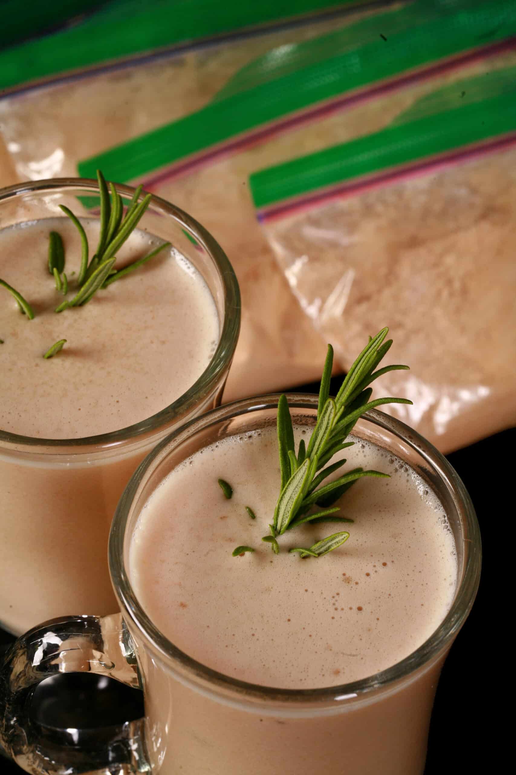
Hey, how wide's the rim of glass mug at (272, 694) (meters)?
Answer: It measures about 0.077 m.
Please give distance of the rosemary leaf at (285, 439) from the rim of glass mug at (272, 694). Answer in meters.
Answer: 0.061 m
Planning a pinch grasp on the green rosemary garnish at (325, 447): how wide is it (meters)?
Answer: It measures about 0.026 m.
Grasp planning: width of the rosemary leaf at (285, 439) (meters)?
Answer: Around 0.003 m across.
